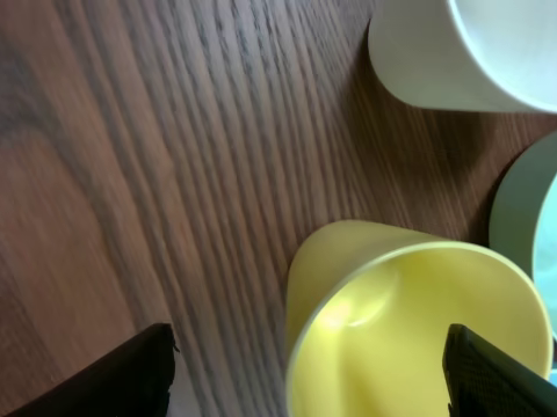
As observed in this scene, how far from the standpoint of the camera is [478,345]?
0.075m

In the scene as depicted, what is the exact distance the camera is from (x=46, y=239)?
16.9 centimetres

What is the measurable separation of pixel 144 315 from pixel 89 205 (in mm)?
55

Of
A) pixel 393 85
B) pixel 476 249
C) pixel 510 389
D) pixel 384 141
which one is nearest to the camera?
pixel 510 389

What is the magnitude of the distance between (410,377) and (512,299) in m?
0.060

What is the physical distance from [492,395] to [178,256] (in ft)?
0.451

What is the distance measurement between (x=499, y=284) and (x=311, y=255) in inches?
2.58

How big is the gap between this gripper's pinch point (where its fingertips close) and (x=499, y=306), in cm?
6.7

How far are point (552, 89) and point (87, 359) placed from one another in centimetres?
21.3

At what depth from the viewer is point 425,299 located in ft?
0.534

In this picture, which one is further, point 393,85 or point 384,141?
point 384,141

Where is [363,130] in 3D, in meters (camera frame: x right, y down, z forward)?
(0.040, -0.037, 0.174)

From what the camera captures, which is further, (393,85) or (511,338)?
(393,85)

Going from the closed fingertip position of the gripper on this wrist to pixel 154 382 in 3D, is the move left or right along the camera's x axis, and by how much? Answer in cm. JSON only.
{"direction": "left", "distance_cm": 3.5}

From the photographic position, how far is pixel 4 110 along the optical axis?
160mm

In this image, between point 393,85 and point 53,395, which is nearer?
point 53,395

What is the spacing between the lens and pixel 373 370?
162mm

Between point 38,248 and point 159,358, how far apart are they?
0.110 meters

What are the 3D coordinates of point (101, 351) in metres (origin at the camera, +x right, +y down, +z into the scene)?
(-0.080, 0.065, 0.178)

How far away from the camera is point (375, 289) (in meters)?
0.184

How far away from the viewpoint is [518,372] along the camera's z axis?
0.210 feet

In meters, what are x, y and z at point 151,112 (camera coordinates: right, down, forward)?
(-0.053, -0.041, 0.165)

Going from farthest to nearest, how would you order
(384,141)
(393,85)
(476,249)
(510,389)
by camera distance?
(384,141) > (393,85) > (476,249) > (510,389)

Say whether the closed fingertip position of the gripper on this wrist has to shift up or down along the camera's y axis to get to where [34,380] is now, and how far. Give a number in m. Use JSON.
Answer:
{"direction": "down", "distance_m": 0.043}

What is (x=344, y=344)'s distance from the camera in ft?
0.588

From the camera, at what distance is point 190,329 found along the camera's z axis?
18.0 cm

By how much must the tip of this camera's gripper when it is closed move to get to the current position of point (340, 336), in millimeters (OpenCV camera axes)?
(23, 29, 88)
